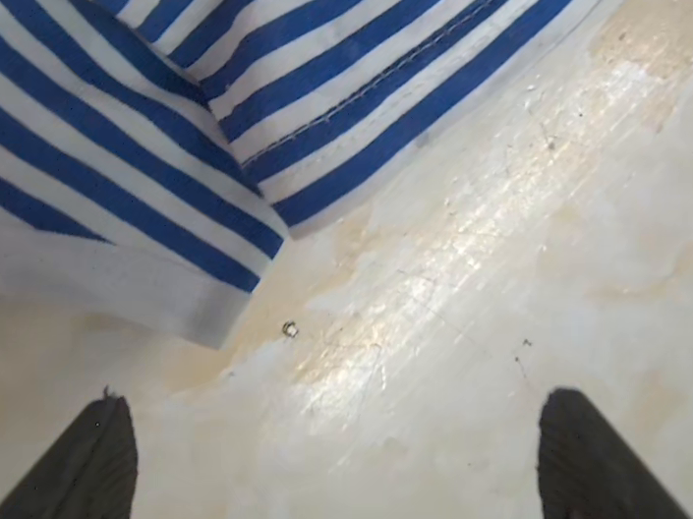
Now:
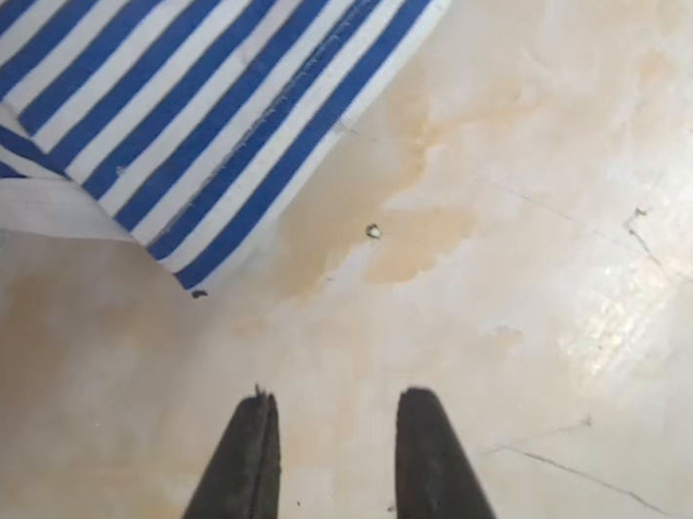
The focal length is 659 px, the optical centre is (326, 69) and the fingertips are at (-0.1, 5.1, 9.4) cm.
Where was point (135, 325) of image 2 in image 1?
out of view
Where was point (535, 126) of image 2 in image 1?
[460, 249]
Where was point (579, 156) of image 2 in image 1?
[490, 285]
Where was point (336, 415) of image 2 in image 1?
out of view
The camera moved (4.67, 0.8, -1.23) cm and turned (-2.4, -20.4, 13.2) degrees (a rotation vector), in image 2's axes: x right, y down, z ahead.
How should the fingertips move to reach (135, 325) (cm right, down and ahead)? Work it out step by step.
Match in image 1: out of view, so can't triangulate
Depth: about 17.1 cm
Right of the camera: about -5.0 cm
Down from the camera: about 6.2 cm
From the fingertips = (right, down, depth) - fingertips = (-5.0, 6.2, 17.1) - (-0.1, 5.1, 9.4) = (-4.9, 1.1, 7.7) cm
If I closed now, would that point be between the fingertips? no
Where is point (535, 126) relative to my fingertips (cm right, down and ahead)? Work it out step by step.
Match in image 1: (460, 249)
Lens distortion: small
With the camera's turn undone = (460, 249) rotated by (2.4, 20.4, -13.2) degrees = (774, 176)
Parallax in x = 774 - 535 = 239 px
Pixels from centre = 774 - 326 = 448 px
Depth = (focal length * move right - pixels from centre * move ahead) / parallax = (659 * 4.67 - 448 * (-1.23)) / 239 = (3077.53 - (-551.04)) / 239 = 3628.57 / 239 = 15.2 cm
Right of the camera = (x - centre x) * depth / focal length = (535 - 326) * 15.2 / 659 = 4.8 cm
Down from the camera = (y - centre y) * depth / focal length = (126 - 69) * 15.2 / 659 = 1.3 cm
From the fingertips = (right, down, depth) - fingertips = (4.8, 1.3, 15.2) - (-0.1, 5.1, 9.4) = (4.9, -3.8, 5.8) cm
If I closed now, would that point be between the fingertips? no
